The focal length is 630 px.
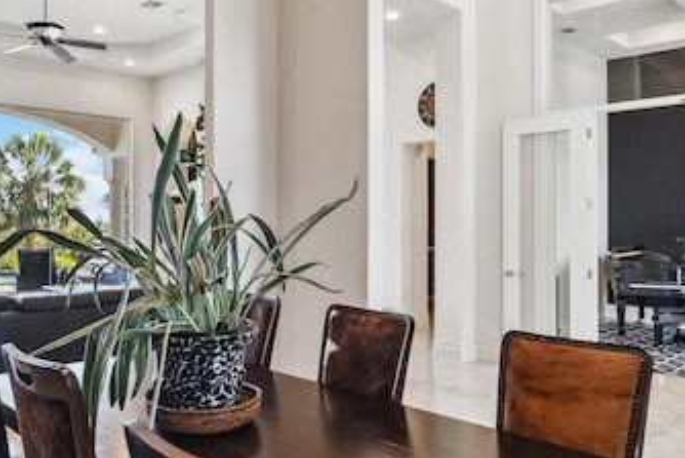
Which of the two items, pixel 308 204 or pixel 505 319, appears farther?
pixel 505 319

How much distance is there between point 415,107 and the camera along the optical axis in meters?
7.85

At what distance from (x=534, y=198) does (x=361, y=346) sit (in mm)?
3951

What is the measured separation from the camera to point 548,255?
18.8 feet

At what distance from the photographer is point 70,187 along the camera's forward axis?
33.2ft

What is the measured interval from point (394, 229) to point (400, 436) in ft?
21.0

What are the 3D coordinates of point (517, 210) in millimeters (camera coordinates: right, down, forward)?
(1544, -160, 5843)

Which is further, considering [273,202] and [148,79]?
[148,79]

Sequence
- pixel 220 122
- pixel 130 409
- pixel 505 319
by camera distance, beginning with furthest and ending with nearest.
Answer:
pixel 505 319 > pixel 220 122 > pixel 130 409

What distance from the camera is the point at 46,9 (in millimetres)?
7665

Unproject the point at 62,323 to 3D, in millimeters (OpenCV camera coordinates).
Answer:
(-2457, 828, 5336)

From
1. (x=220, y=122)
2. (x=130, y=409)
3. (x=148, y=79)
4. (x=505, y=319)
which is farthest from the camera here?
(x=148, y=79)

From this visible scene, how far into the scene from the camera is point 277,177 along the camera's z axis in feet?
14.0

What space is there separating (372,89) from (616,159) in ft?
22.4

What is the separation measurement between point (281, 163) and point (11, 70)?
685 cm

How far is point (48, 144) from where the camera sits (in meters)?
9.81

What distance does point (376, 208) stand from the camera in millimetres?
3874

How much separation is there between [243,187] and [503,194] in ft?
9.27

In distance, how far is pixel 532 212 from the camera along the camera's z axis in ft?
19.1

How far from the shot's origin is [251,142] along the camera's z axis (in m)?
4.11

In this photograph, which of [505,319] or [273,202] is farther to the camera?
[505,319]

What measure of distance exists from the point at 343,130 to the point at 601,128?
6332mm

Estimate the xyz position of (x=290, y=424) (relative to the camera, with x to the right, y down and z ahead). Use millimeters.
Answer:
(-150, 547, 1762)
